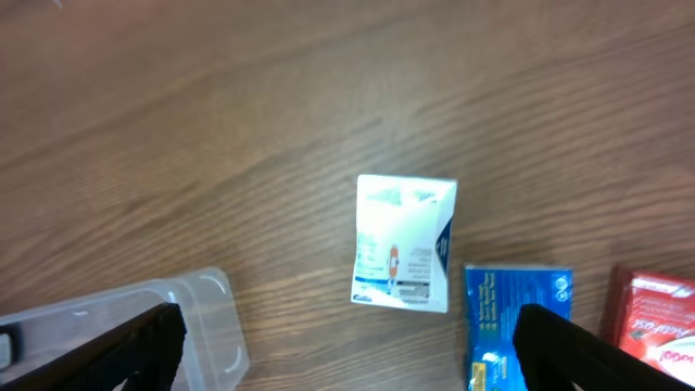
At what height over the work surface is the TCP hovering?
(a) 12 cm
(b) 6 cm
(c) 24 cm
c
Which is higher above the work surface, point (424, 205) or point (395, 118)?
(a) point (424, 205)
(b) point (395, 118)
a
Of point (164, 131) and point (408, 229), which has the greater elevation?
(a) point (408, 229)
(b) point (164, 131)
a
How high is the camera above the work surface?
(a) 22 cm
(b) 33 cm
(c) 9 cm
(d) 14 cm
b
